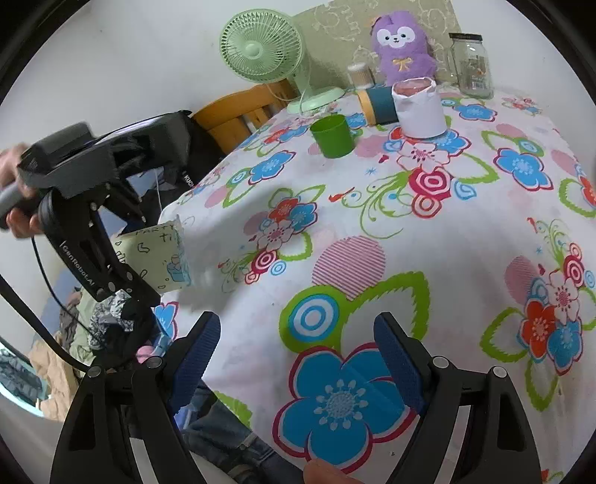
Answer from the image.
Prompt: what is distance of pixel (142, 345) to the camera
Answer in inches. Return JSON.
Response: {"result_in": 25.5}

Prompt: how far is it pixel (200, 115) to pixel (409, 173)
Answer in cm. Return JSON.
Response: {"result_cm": 107.2}

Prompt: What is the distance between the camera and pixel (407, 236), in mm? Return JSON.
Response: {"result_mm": 170}

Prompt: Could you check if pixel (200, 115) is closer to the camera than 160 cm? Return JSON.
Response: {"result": true}

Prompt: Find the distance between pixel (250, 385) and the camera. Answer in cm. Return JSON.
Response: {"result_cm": 14.7}

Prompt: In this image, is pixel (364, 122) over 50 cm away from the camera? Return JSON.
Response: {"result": false}

